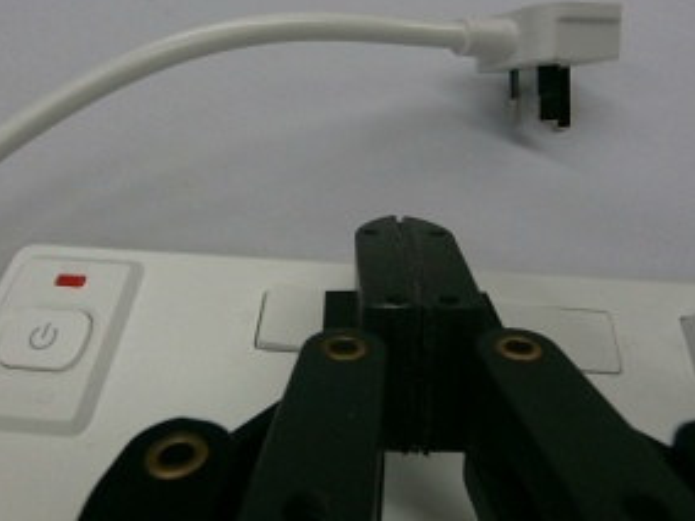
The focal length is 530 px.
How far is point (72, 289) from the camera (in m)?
0.115
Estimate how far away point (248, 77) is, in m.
0.196
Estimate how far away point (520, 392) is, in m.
0.061
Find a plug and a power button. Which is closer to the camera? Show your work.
Plug: at (551, 37), depth ≈ 15.0 cm
Power button: at (47, 331), depth ≈ 10.9 cm
Comparison: 10.9 < 15.0
Closer: power button
